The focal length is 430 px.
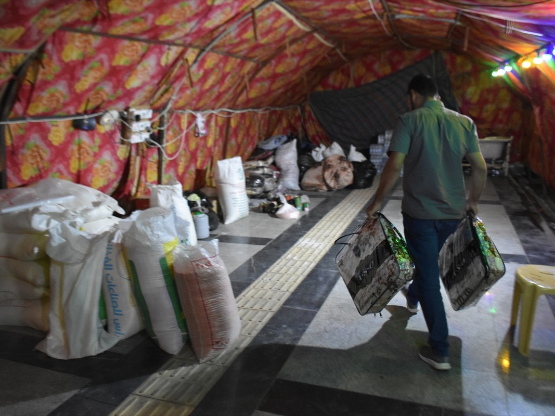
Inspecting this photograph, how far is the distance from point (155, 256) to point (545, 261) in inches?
122

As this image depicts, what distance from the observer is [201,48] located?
4.28 meters

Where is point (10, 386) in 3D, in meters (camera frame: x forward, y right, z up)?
(2.08, -1.27, -0.85)

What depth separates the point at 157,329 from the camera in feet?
7.59

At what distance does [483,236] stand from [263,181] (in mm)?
4308

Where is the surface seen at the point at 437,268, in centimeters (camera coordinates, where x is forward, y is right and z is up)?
(213, 79, -30)

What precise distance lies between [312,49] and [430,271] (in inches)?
196

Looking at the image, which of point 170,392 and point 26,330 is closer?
point 170,392

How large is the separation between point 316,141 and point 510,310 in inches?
278

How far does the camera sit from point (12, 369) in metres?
2.22

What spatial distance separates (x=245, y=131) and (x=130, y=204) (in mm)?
3051

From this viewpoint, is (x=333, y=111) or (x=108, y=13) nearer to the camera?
(x=108, y=13)

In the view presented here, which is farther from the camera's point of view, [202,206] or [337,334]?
[202,206]

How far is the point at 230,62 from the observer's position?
199 inches

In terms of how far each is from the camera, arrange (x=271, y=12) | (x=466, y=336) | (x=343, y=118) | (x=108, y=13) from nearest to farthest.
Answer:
(x=466, y=336), (x=108, y=13), (x=271, y=12), (x=343, y=118)

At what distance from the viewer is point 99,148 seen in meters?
4.09

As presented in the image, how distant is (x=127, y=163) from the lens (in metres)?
4.53

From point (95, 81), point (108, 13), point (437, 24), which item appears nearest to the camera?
point (108, 13)

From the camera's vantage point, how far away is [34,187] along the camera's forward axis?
308 centimetres

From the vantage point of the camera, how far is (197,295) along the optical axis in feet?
7.18

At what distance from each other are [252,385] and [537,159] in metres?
6.41

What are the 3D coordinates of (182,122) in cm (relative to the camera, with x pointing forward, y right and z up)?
(524, -114, 102)

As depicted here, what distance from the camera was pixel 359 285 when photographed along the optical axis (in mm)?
2067
